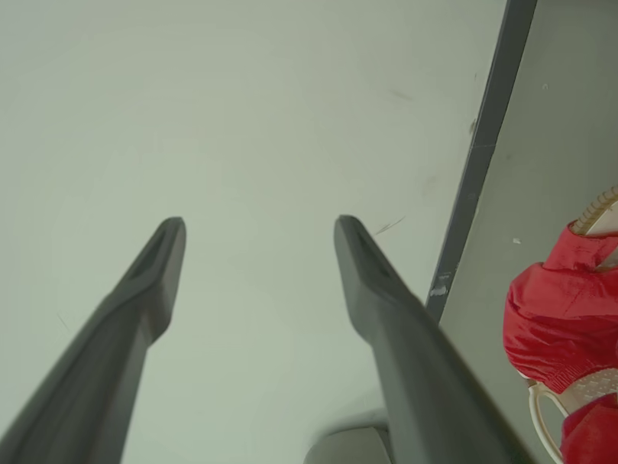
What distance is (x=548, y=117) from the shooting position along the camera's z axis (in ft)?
1.839

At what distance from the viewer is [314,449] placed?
1.155 meters

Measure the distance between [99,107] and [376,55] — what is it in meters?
0.388

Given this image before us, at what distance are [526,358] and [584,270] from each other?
123mm

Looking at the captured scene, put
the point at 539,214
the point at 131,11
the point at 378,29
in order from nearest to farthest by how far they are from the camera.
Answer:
the point at 131,11, the point at 378,29, the point at 539,214

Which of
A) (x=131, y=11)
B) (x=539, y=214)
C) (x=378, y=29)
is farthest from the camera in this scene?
(x=539, y=214)

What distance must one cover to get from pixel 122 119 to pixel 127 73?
66 mm

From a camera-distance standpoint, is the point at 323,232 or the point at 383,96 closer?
the point at 383,96

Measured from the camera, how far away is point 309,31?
479 millimetres

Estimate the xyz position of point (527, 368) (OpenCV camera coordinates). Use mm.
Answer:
(237, 149, 455)

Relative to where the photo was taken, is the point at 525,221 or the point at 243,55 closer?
the point at 243,55

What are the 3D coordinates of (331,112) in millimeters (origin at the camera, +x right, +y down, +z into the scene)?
(34, -177, 562)

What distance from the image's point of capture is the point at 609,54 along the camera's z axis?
0.463m

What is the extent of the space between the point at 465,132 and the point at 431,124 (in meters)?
0.067

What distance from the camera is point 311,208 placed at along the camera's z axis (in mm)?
668

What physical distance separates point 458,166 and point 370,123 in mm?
200

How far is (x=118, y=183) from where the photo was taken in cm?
53.9

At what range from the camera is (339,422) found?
1216 millimetres

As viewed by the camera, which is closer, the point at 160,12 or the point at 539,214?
the point at 160,12

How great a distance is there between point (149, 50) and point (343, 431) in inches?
44.83

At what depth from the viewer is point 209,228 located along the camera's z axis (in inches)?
25.23

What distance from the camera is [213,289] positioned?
28.99 inches

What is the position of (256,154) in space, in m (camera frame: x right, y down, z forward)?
(-0.080, -0.121, 0.572)
